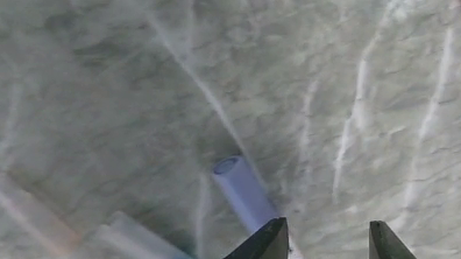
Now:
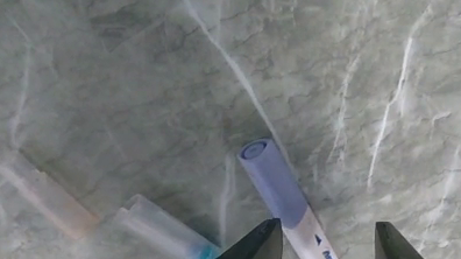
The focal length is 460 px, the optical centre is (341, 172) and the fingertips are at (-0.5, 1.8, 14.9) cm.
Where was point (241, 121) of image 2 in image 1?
[213, 140]
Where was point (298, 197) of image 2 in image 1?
[269, 209]
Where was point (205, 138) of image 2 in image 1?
[180, 156]
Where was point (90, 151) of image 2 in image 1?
[73, 171]
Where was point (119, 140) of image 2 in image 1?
[100, 160]
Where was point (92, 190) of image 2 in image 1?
[75, 209]
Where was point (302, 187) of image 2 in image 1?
[272, 200]
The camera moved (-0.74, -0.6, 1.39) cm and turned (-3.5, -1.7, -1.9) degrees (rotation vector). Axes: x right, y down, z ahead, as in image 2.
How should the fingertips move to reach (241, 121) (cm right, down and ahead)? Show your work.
Same point in image 1: (213, 140)
Lens distortion: small
With the camera's turn undone = (213, 140) rotated by (3.5, 1.7, 1.9) degrees = (228, 108)
Disparity in x = 228 - 241 = -13 px
Pixels from centre = 228 - 341 = -113 px
Depth = (focal length · move right - pixels from centre · move ahead) / disparity = (460 · (-0.74) - (-113) · 1.39) / (-13) = (-340.4 - (-157.07)) / (-13) = -183.33 / (-13) = 14.1 cm
Right of the camera = (x - centre x) · depth / focal length = (241 - 341) · 14.1 / 460 = -3.1 cm
Down from the camera = (y - centre y) · depth / focal length = (121 - 172) · 14.1 / 460 = -1.6 cm
From the fingertips = (right, down, depth) - fingertips = (-3.1, -1.6, 14.1) - (-0.5, 1.8, 14.9) = (-2.6, -3.4, -0.8) cm
Between the fingers? no
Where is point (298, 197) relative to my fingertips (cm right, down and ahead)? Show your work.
Same point in image 1: (269, 209)
Lens distortion: small
With the camera's turn undone = (269, 209) rotated by (3.5, 1.7, 1.9) degrees = (282, 179)
Disparity in y = 179 - 197 = -18 px
Pixels from centre = 179 - 172 = 7 px
Depth = (focal length · move down - pixels from centre · move ahead) / disparity = (460 · (-0.6) - 7 · 1.39) / (-18) = (-276 - 9.73) / (-18) = -285.73 / (-18) = 15.9 cm
Right of the camera = (x - centre x) · depth / focal length = (298 - 341) · 15.9 / 460 = -1.5 cm
Down from the camera = (y - centre y) · depth / focal length = (197 - 172) · 15.9 / 460 = 0.9 cm
From the fingertips = (right, down, depth) - fingertips = (-1.5, 0.9, 15.9) - (-0.5, 1.8, 14.9) = (-1.0, -0.9, 1.0) cm
Between the fingers? maybe
